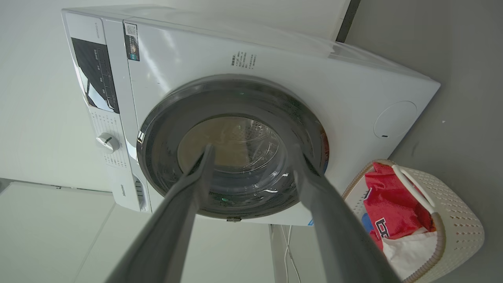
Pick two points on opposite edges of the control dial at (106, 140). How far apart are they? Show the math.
Actual span ≈ 5.2 cm
Opposite edges: (101, 134), (114, 151)
Apparent span = sqrt((114 - 101)^2 + (151 - 134)^2) = 21 px
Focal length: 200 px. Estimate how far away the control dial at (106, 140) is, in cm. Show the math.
Depth = focal length * actual span / apparent span = 200 * 5.2 / 21 = 49.5 cm
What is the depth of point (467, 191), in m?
0.392
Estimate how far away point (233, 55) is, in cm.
37.9
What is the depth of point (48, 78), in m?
1.005
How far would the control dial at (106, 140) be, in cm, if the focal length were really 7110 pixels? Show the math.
Depth = focal length * actual span / apparent span = 7110 * 5.2 / 21 = 1760.6 cm
